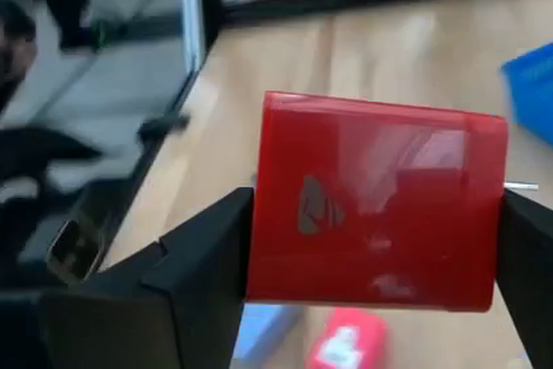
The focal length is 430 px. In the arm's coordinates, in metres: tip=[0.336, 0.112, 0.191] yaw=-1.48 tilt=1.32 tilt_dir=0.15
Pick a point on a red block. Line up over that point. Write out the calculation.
Red block: at (373, 202)
Spot straight below the gripper: (368, 204)
Offset right in the picture ≈ 0.002 m
Offset up in the picture ≈ -0.013 m
Picture right, in the arm's axes = (cos(yaw), sin(yaw)) = (cos(-1.48), sin(-1.48)) = (0.091, -0.996)
Picture up, in the arm's axes = (-sin(yaw), cos(yaw)) = (0.996, 0.091)
Move = offset right × picture right + offset up × picture up = 0.002 × (0.091, -0.996) + (-0.013) × (0.996, 0.091) = (-0.013, -0.003) m
New position = tip + move = (0.336, 0.112) + (-0.013, -0.003) = (0.323, 0.109) m
Distance to move = √((-0.013)² + (-0.003)²) = 0.013 m
Lined up before moving (within 0.02 m)? 0.013 < 0.02, so yes
